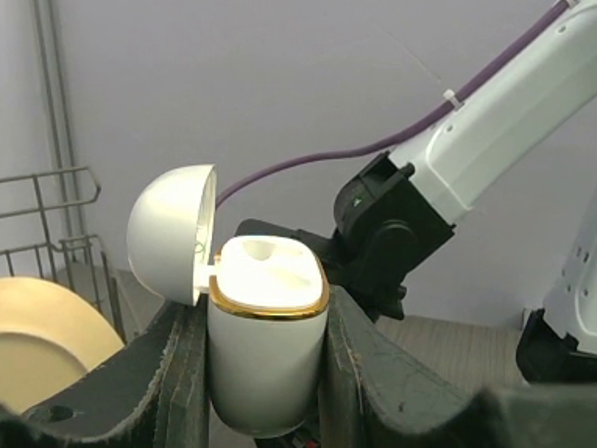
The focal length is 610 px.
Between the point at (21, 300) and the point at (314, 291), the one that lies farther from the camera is the point at (21, 300).
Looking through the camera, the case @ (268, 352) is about 10.8 centimeters away.
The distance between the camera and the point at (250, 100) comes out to 84.6 centimeters.
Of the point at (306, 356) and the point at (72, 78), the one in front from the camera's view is the point at (306, 356).
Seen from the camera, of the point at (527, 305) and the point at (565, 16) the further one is the point at (527, 305).
